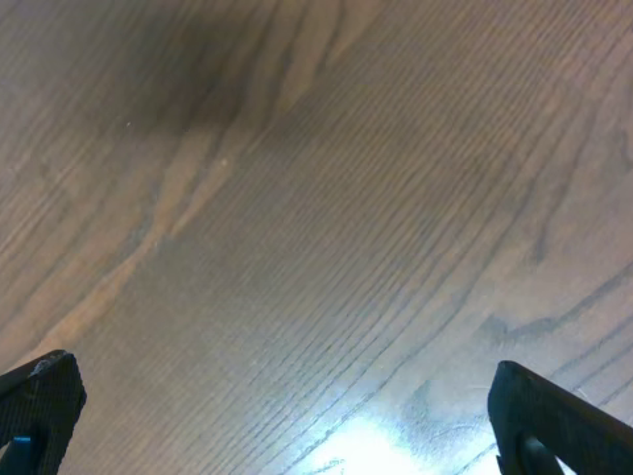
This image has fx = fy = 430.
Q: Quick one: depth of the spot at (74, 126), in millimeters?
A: about 279 mm
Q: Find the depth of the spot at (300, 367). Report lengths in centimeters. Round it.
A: about 28 cm
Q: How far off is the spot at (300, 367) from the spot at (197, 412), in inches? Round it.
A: about 3 in
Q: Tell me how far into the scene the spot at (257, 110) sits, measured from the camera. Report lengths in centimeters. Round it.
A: about 28 cm
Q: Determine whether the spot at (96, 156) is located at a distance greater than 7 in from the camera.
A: yes
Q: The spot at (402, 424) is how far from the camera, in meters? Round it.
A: about 0.27 m
